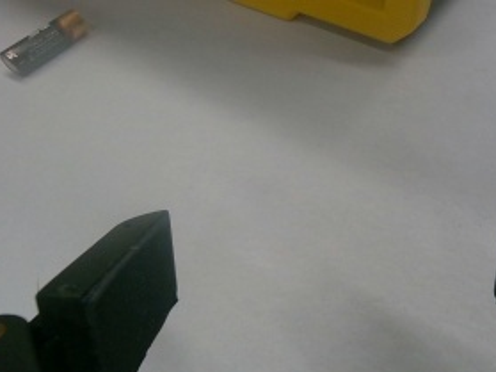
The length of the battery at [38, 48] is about 5 centimeters.
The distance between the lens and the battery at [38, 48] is 21 centimeters.
